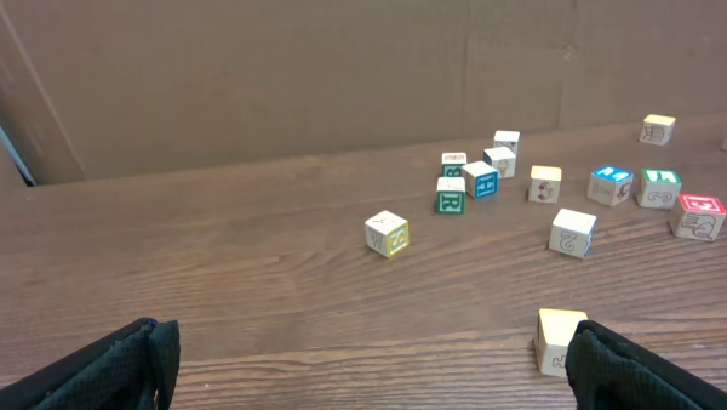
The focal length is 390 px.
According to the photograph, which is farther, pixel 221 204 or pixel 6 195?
pixel 6 195

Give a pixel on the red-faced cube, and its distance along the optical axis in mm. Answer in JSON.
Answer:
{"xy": [698, 214], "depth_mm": 354}

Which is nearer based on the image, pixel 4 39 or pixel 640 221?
pixel 640 221

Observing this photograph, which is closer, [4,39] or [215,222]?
[215,222]

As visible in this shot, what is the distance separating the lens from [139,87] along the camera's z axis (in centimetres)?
59.8

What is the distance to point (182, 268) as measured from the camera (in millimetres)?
404

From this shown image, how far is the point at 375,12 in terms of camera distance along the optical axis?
1.750 feet

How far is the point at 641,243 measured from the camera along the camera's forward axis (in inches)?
14.49

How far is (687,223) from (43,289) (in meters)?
0.63

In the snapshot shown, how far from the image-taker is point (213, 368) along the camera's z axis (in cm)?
29.4

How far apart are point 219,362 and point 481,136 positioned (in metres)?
0.50

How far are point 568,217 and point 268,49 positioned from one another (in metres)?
0.45

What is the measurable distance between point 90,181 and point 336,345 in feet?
1.80

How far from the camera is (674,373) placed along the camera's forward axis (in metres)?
0.07

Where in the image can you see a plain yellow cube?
(560, 339)

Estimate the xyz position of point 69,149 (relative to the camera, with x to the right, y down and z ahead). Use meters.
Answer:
(-0.503, -0.094, 0.658)

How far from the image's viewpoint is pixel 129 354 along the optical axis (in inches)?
3.11

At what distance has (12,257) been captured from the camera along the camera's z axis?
45.2cm

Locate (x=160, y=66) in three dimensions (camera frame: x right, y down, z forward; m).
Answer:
(-0.304, -0.208, 0.579)
